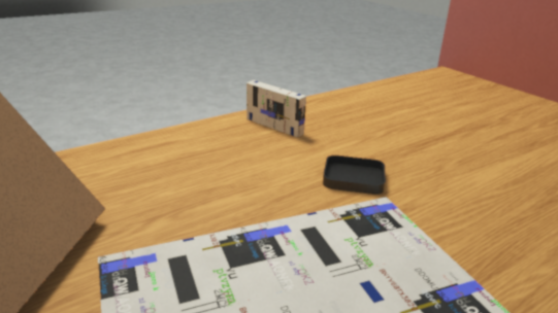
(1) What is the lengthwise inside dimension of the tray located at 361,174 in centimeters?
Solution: 6.7
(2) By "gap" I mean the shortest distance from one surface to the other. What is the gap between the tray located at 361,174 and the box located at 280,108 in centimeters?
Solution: 8.2
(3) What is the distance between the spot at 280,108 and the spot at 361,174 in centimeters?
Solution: 15.8
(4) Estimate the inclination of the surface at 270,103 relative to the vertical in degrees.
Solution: 0
